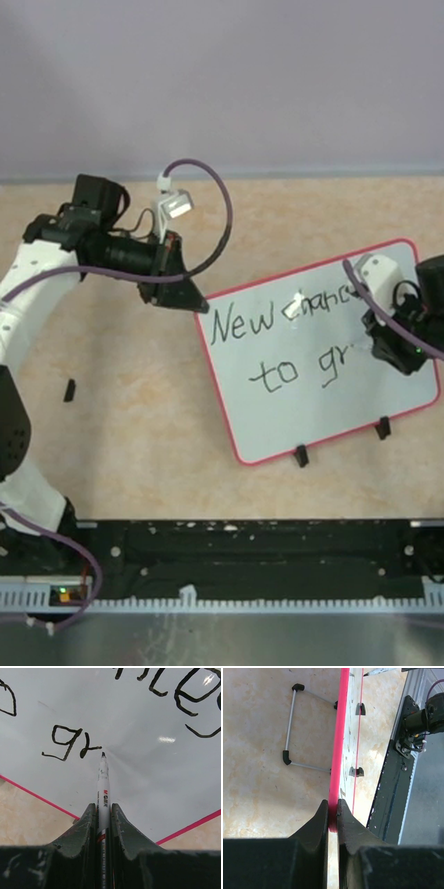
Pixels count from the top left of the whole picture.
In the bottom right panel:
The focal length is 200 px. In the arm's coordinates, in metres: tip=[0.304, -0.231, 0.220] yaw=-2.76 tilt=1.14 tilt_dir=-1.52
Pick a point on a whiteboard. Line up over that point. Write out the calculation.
Whiteboard: at (338, 737)
Spot straight below the gripper: (259, 808)
Gap right in the picture ≈ -0.007 m, after correcting for the viewing angle (in raw pixels, the point is right of the landing spot)
Gap up in the picture ≈ 0.046 m
Picture right, in the arm's axes = (cos(yaw), sin(yaw)) = (cos(-2.76), sin(-2.76)) = (-0.928, -0.372)
Picture up, in the arm's axes = (-sin(yaw), cos(yaw)) = (0.372, -0.928)
Move = gap right × picture right + gap up × picture up = -0.007 × (-0.928, -0.372) + 0.046 × (0.372, -0.928) = (0.024, -0.040) m
New position = tip + move = (0.304, -0.231) + (0.024, -0.040) = (0.328, -0.271) m
Length of the move = √(0.024² + (-0.040)²) = 0.047 m
Lined up to begin with (within 0.02 m)? 0.047 ≥ 0.02, so no
